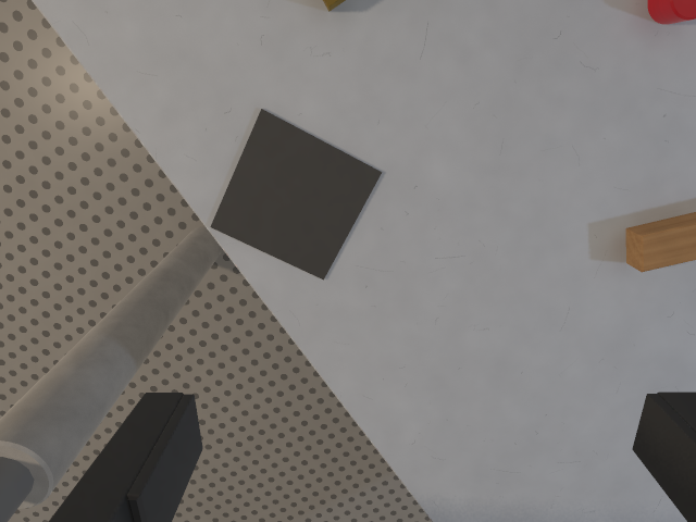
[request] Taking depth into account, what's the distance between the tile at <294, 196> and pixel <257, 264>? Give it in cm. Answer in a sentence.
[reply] distance from the tile at <294, 196> to pixel <257, 264> is roughly 7.2cm
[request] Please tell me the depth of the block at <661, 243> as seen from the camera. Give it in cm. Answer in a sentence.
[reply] Relative to the camera, the block at <661, 243> sits at a depth of 38.0cm.
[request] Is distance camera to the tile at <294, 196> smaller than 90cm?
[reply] yes
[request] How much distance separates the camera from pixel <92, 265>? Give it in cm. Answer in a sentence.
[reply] Looking through the camera, pixel <92, 265> is about 116.7cm away.
